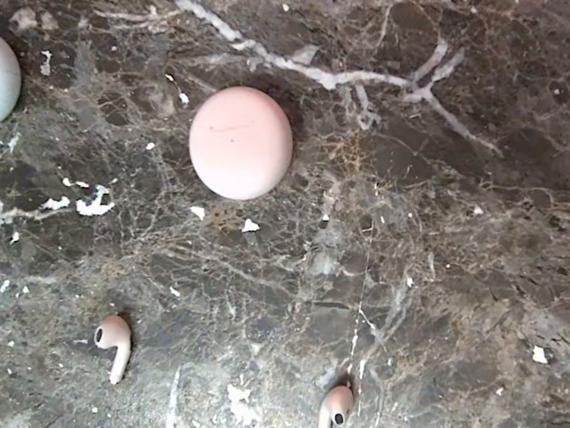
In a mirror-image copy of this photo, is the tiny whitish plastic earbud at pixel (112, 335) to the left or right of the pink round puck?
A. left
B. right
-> B.
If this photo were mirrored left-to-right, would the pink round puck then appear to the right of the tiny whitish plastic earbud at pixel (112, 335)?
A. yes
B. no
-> B.
